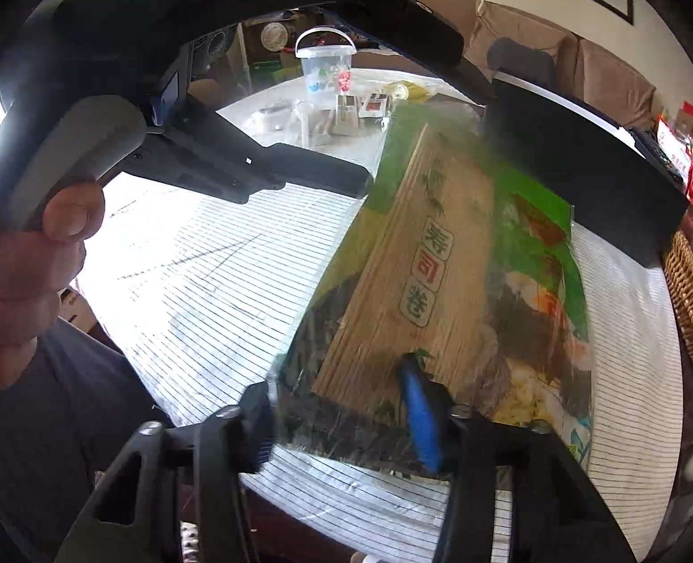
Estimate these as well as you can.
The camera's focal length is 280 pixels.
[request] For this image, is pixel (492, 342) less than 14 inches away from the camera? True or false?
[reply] True.
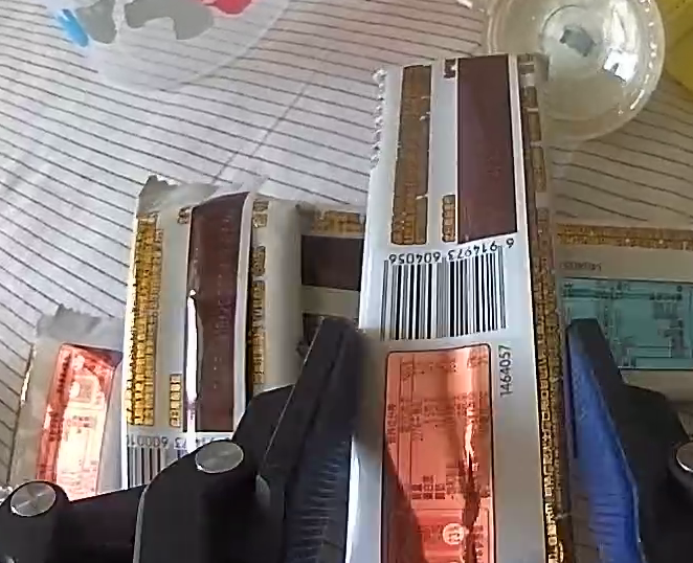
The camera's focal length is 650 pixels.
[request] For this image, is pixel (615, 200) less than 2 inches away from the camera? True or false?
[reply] False.
